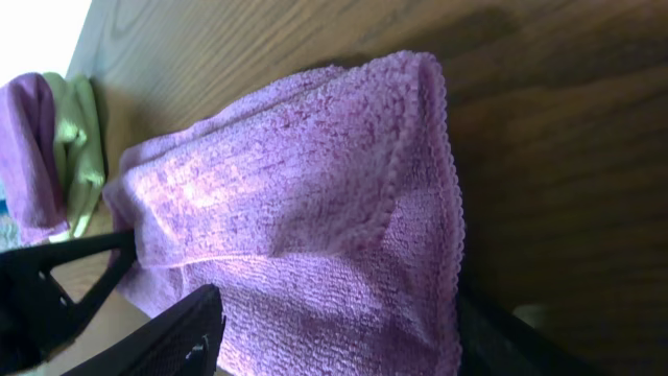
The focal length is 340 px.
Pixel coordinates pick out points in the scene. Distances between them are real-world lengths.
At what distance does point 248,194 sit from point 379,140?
0.072m

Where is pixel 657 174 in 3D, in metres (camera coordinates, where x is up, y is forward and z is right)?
(0.002, 0.072, 0.069)

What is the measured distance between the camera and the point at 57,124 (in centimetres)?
33.7

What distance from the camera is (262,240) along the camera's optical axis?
14.2cm

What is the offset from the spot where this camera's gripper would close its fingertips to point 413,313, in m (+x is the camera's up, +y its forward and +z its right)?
(-0.002, 0.002, 0.024)

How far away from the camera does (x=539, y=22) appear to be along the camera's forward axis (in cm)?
8.7

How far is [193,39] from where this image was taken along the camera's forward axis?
8.73 inches

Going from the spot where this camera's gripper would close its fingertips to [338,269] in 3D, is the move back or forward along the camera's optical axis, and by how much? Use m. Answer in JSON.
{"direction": "forward", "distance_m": 0.021}

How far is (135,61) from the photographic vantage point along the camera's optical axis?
302 mm

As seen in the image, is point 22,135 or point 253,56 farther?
point 22,135

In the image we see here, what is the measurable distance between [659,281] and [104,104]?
17.70 inches

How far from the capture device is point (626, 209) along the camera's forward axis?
0.075 m

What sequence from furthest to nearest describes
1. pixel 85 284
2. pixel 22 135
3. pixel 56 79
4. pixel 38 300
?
pixel 85 284
pixel 56 79
pixel 22 135
pixel 38 300

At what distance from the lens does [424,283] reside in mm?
94

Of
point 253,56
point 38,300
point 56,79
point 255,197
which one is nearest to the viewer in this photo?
point 255,197

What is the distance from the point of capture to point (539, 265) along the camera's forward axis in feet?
0.282

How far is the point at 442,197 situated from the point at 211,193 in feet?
0.394

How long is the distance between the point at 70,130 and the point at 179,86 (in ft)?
0.598

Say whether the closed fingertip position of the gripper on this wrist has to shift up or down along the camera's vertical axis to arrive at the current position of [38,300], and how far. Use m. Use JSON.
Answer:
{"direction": "down", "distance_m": 0.034}

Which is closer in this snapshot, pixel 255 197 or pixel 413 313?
pixel 413 313

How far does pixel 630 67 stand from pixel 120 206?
0.304 metres

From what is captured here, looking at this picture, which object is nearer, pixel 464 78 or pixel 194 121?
pixel 464 78

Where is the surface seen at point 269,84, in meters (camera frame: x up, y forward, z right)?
(0.050, 0.164, -0.030)

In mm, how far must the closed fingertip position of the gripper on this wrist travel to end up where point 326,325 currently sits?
28

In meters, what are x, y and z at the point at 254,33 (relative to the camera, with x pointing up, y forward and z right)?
(0.079, 0.174, -0.040)

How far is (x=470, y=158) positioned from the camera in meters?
0.098
